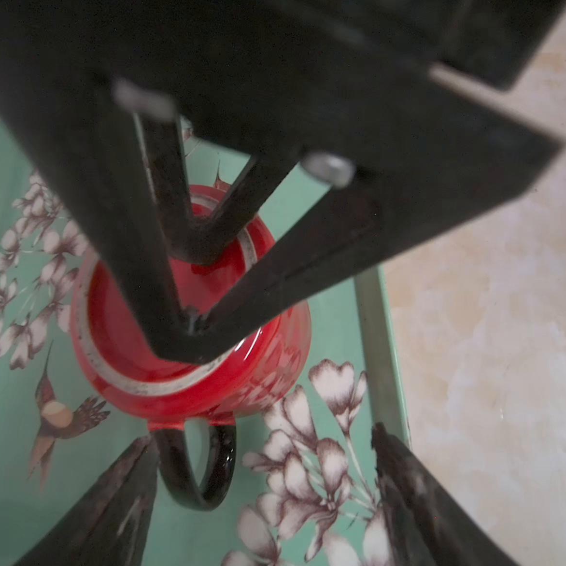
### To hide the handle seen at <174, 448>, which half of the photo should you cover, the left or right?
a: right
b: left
b

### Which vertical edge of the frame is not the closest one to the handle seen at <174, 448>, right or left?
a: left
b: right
b

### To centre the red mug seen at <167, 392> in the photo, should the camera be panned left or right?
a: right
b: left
b

